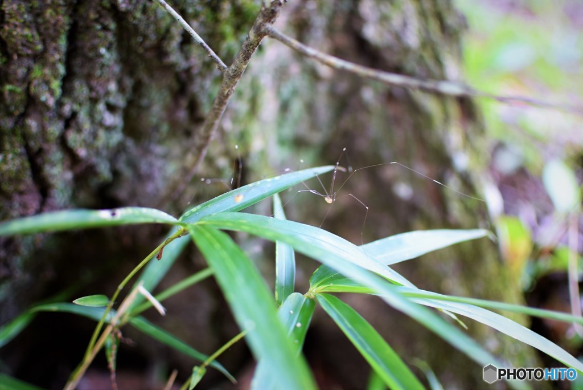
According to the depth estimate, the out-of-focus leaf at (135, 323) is 23 cm from the camera.
